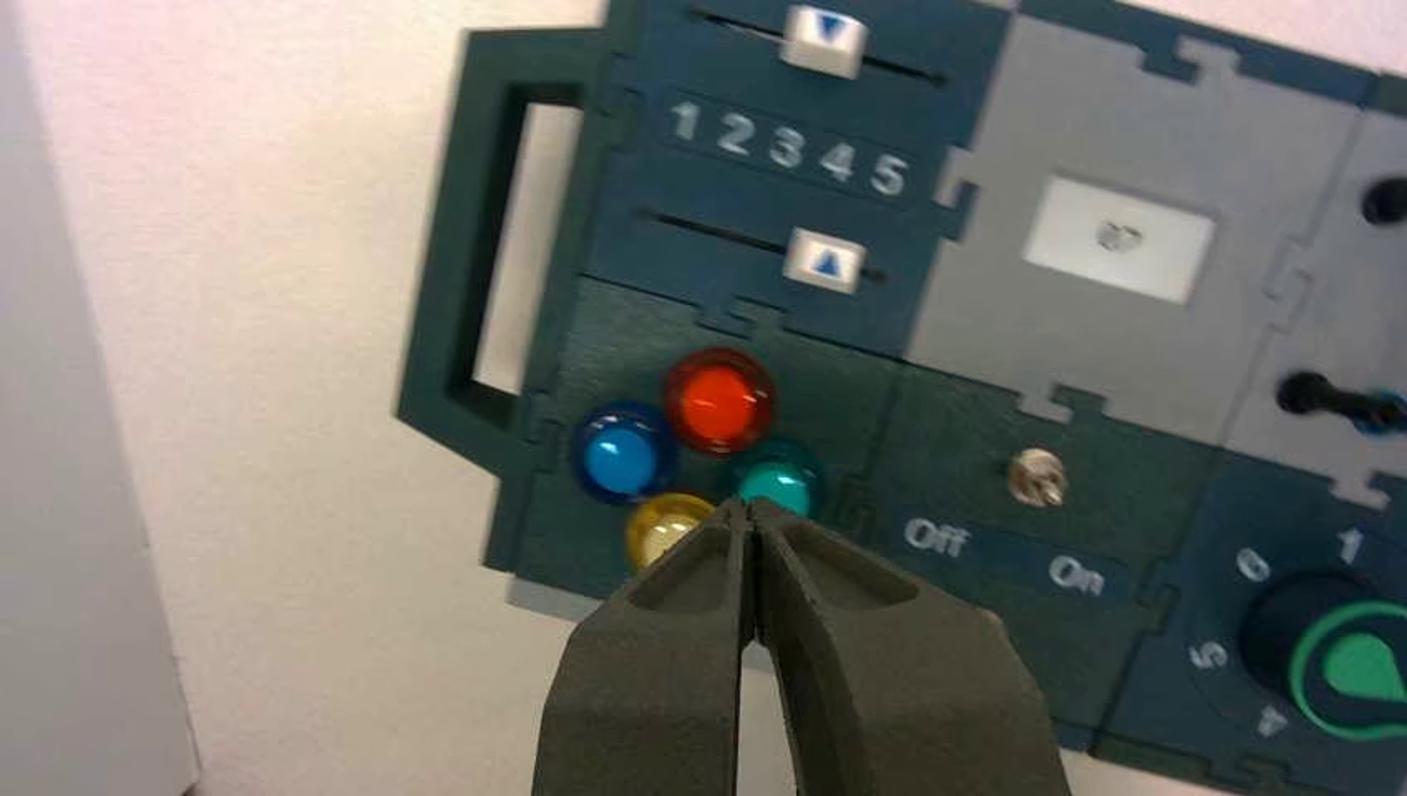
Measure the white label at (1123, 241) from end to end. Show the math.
Physical span ≈ 4.2 cm
Edges: (1035, 217), (1202, 263)
Span in the image = √((1202 − 1035)² + (263 − 217)²) = 173 px
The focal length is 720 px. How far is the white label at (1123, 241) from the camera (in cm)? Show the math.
Depth = focal length × physical span / span in the image = 720 × 4.2 / 173 = 17.5 cm
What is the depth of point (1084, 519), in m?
0.183
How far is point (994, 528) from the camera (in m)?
0.185
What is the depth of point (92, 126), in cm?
29.2
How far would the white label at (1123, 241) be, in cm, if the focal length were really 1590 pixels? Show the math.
Depth = focal length × physical span / span in the image = 1590 × 4.2 / 173 = 38.6 cm
